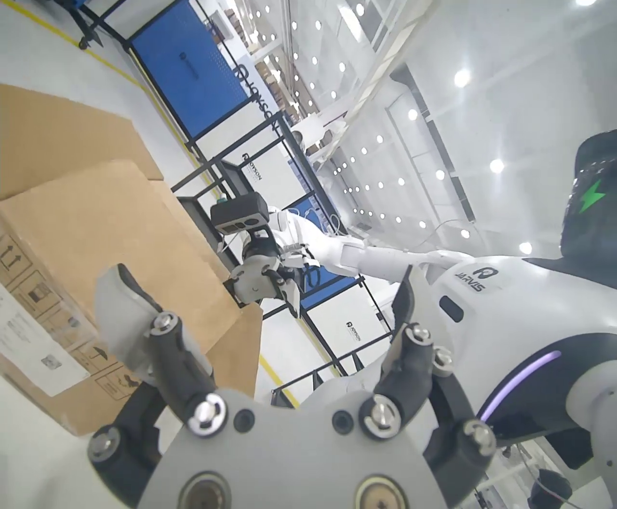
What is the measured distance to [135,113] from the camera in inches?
82.63

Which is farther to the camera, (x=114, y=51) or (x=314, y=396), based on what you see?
(x=114, y=51)

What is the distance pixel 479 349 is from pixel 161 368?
393 mm

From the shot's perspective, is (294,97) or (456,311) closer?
(456,311)

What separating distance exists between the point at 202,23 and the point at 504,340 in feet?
12.951

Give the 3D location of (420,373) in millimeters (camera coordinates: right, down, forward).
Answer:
(38, 35, 68)

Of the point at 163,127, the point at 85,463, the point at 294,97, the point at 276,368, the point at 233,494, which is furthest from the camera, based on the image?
the point at 294,97

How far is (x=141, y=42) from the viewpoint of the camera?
8.559 ft

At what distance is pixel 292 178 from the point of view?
3017 millimetres

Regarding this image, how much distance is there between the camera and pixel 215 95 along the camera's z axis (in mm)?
2778

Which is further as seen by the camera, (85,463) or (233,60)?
(233,60)

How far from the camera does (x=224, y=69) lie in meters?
2.690

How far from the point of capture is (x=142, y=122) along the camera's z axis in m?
2.154

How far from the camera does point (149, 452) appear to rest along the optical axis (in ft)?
0.220

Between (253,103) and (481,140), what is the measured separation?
385.5 cm

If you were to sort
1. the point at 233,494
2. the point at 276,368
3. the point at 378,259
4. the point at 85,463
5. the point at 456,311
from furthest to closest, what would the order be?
the point at 276,368, the point at 378,259, the point at 456,311, the point at 85,463, the point at 233,494

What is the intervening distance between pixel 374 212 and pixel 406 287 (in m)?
6.741

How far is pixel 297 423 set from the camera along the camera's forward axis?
0.181 ft

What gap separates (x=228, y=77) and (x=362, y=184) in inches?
169.56

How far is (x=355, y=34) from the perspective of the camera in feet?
12.977

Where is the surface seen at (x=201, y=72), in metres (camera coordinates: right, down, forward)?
(-1.140, -2.270, 2.699)

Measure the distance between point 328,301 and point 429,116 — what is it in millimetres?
4066

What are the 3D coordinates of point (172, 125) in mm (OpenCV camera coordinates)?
(-1546, -1679, 2823)
